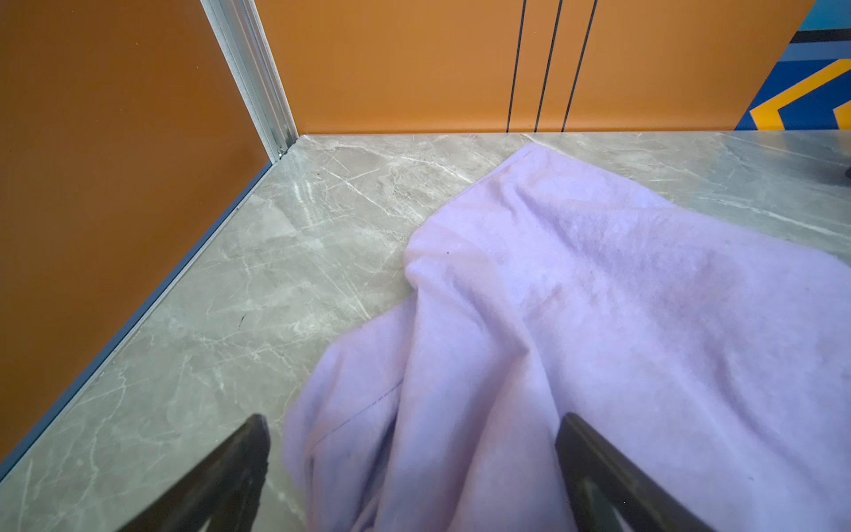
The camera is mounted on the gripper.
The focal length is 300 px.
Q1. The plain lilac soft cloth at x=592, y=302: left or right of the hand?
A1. right

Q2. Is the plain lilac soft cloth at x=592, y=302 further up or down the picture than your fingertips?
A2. up

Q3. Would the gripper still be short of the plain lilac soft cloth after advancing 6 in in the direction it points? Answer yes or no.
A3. no

